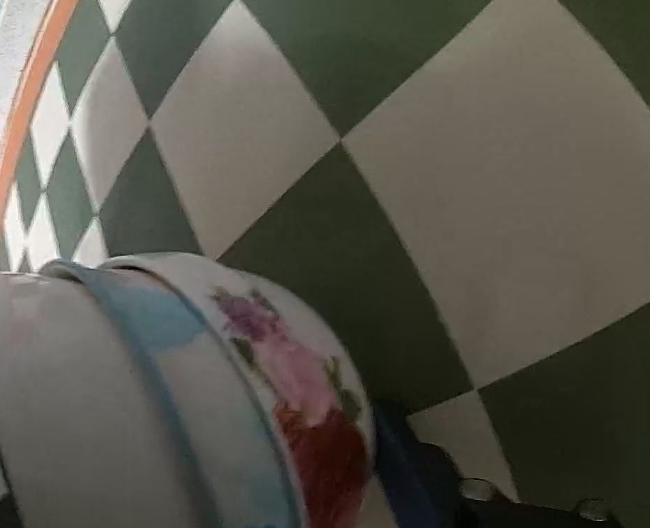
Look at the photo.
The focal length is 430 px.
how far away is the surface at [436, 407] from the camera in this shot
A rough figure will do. Around 12 cm.
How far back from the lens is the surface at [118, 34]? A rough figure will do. The depth is 20 cm.
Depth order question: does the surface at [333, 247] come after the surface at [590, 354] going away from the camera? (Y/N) Y
